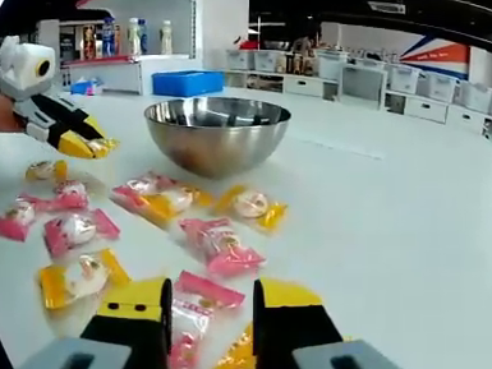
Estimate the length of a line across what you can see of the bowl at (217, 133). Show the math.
True span ≈ 16.2 cm
Edges: (151, 137), (283, 137)
Span in pixels = 283 - 151 = 132 px
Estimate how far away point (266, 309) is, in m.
0.084
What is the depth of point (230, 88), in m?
1.259
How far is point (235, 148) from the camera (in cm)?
29.9
